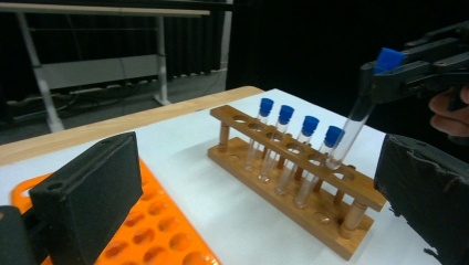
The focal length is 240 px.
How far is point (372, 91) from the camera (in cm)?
19.2
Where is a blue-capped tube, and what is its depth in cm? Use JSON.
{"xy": [310, 124], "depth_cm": 26.3}
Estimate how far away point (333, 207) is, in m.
0.305
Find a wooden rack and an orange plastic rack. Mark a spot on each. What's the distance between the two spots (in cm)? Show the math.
Wooden rack: pixel (336, 221), depth ≈ 28.6 cm
Orange plastic rack: pixel (157, 239), depth ≈ 20.6 cm
Offset in the image plane ≈ 18.9 cm
Depth offset = 28.6 - 20.6 = 8.0 cm
Total distance = sqrt(offset in the image plane^2 + depth offset^2) = sqrt(18.9^2 + 8.0^2) = 20.5 cm
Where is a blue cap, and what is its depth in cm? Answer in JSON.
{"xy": [334, 134], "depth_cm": 24.7}
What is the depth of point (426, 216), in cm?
6.7
